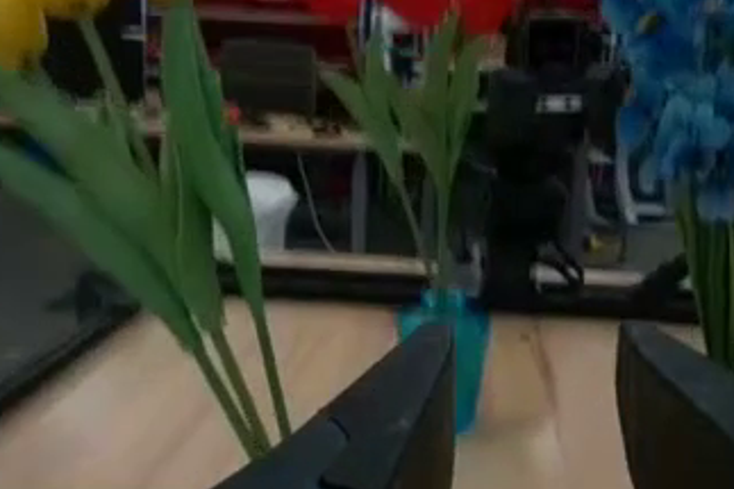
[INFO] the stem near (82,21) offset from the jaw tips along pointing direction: 6.6in
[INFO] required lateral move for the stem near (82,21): left
